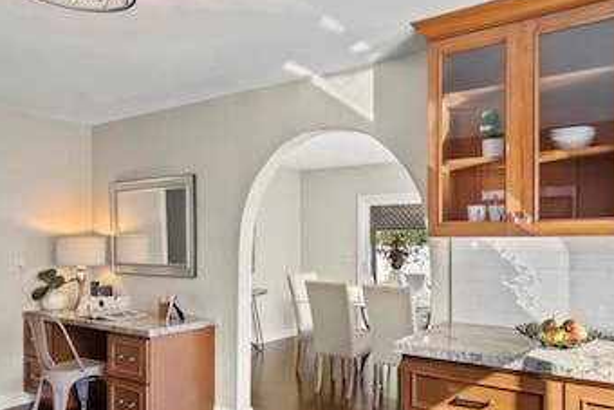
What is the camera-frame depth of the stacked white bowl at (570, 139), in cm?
209.4
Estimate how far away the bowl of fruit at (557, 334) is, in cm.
201.4
